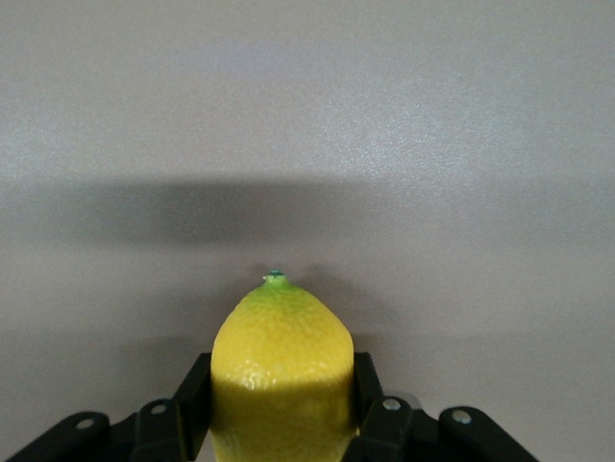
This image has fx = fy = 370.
Q: If I'm looking through this camera, how far away is the lemon seen at x=279, y=371 (millimeters)?
A: 124
Q: How far does point x=553, y=139 lie from the point of view of this shot (millimeters)?
A: 163
Q: depth of point x=126, y=375
Give it in millimeters.
A: 183
Q: how far is it point x=52, y=306 to point x=553, y=139
Give it in millimeters.
A: 245
Q: What's the depth of point x=599, y=162 in this frame (millimeters)?
A: 164
Q: Quick one: depth of point x=317, y=424 (millimeters)?
A: 123
Q: From point x=555, y=158, how far is the lemon seen at x=279, y=371 (millimeters)?
A: 149
